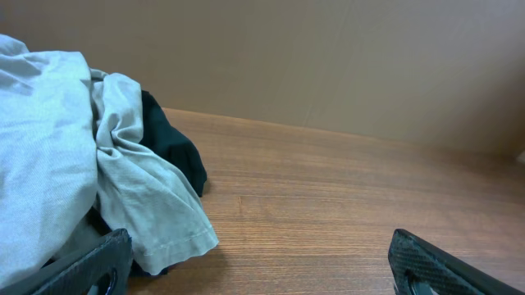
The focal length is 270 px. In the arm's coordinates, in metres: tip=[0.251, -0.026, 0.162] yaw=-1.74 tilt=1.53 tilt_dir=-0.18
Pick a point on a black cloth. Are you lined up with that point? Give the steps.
Black cloth: pixel (165, 140)
Where the gripper would land if lowered vertically: below the picture
Gap right in the picture ≈ -0.101 m
Gap up in the picture ≈ 0.224 m
Picture right, in the arm's axes = (cos(yaw), sin(yaw)) = (cos(-1.74), sin(-1.74)) = (-0.168, -0.986)
Picture up, in the arm's axes = (-sin(yaw), cos(yaw)) = (0.986, -0.168)
Move = gap right × picture right + gap up × picture up = -0.101 × (-0.168, -0.986) + 0.224 × (0.986, -0.168) = (0.238, 0.062) m
Target = tip + move = (0.251, -0.026) + (0.238, 0.062) = (0.489, 0.036) m
Distance to move = √(0.238² + 0.062²) = 0.246 m
Lined up (within 0.02 m)? 0.246 ≥ 0.02, so no
